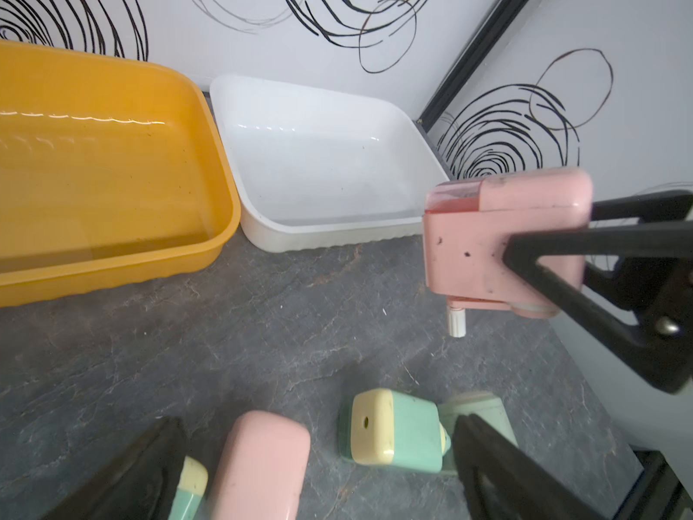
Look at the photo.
(1) If I nudge the pink sharpener at pixel [477, 212] horizontally to increase its separation from the gripper, does it move left or right? Answer in JSON.
Solution: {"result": "right"}
(2) Taking the pink sharpener at pixel [477, 212] as zero, is the gripper's sideways error toward the camera's left or right? Answer in JSON.
Solution: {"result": "left"}
